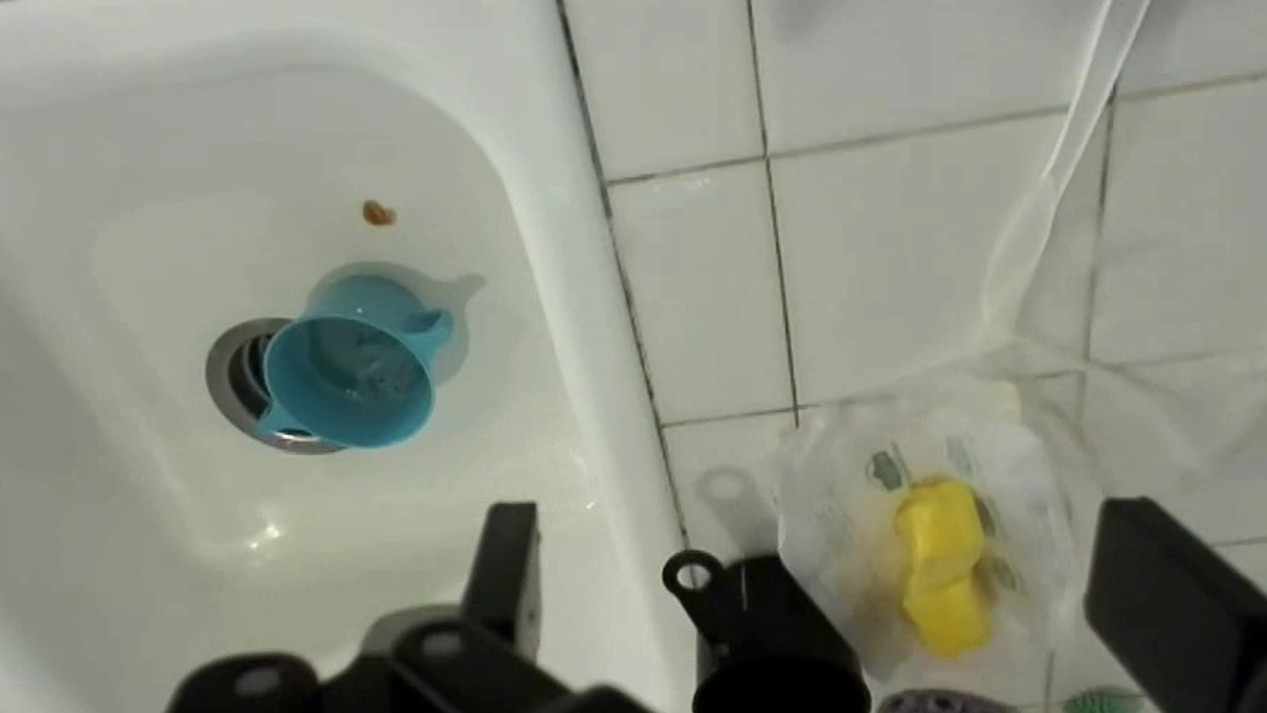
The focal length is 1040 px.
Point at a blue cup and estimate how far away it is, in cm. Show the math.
Position in the image: (354, 372)
Edges: (344, 444), (367, 275)
Size in pixels = sqrt((367 - 344)**2 + (444 - 275)**2) = 171 px
True size ~ 9.7 cm
Distance from the camera = focal length * true size / size in pixels = 1040 * 9.7 / 171 = 59.0 cm
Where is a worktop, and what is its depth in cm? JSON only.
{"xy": [913, 244], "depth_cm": 36.5}
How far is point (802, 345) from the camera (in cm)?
39.5
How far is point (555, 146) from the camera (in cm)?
34.3
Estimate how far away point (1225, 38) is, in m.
0.316
